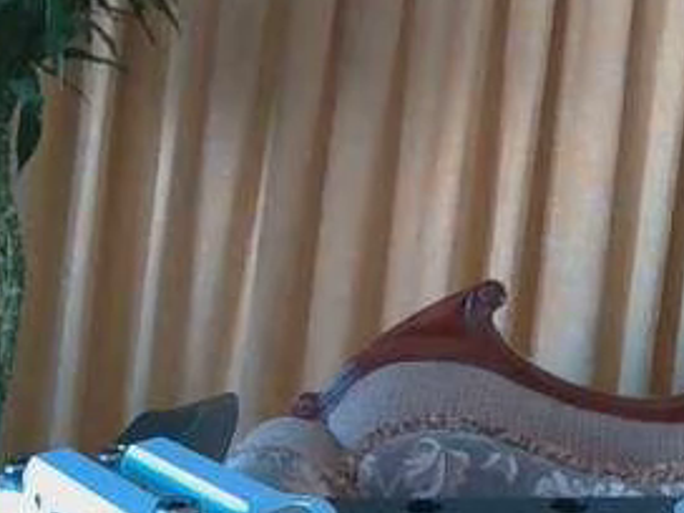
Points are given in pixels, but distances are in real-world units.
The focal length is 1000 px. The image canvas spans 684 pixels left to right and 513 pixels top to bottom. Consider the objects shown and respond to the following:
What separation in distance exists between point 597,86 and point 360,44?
58.8 cm

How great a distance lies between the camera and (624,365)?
237.0 centimetres

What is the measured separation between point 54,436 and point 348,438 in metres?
1.002

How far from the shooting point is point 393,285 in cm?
246.7

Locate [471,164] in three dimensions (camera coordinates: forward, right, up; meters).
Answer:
(2.399, 0.317, 0.226)

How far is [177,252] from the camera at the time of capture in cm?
252.5

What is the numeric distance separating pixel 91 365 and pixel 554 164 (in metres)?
1.253

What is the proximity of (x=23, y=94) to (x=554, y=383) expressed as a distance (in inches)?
44.34

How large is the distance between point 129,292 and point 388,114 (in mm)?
788

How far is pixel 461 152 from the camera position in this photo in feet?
7.863

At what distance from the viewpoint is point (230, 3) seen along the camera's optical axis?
246.7 centimetres

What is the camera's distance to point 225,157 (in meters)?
2.500

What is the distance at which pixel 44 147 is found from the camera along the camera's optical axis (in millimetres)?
2536

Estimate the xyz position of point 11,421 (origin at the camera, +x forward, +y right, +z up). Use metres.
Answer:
(2.576, -0.819, -0.405)

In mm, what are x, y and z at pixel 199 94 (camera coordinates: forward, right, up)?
(2495, -353, 409)

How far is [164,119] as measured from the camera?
2505mm

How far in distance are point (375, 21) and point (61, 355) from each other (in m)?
1.145

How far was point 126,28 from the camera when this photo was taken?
8.238ft
